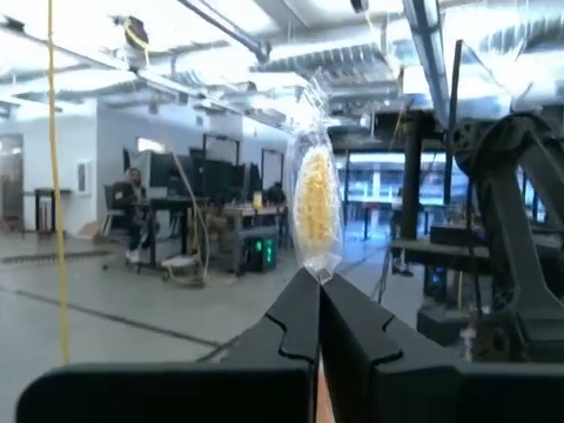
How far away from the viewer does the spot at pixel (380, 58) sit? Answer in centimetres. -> 414.9 cm
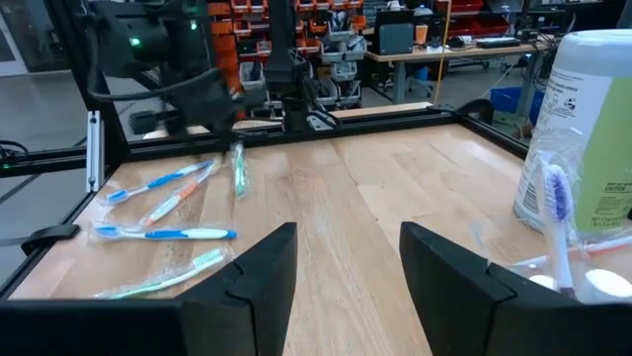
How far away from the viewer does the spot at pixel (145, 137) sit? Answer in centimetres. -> 70.3 cm
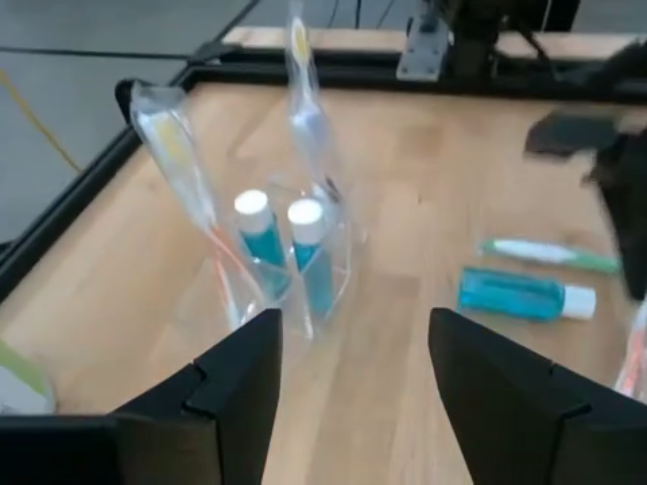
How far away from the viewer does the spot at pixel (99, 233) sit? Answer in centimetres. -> 42.1 cm
